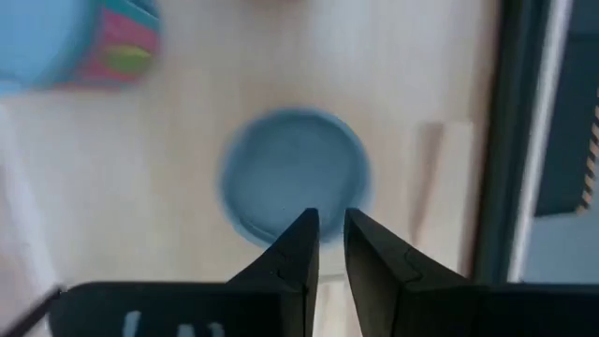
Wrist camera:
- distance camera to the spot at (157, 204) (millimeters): 168
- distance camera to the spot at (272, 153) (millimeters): 161
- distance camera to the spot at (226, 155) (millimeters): 166
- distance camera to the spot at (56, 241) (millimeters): 166
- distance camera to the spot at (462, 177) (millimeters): 203
